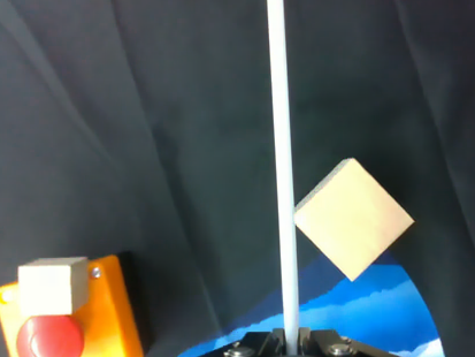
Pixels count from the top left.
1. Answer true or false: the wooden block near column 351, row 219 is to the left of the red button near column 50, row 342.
False
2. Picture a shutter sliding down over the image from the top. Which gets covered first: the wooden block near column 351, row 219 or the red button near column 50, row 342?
The wooden block
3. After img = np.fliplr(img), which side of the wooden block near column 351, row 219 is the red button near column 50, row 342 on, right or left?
Right
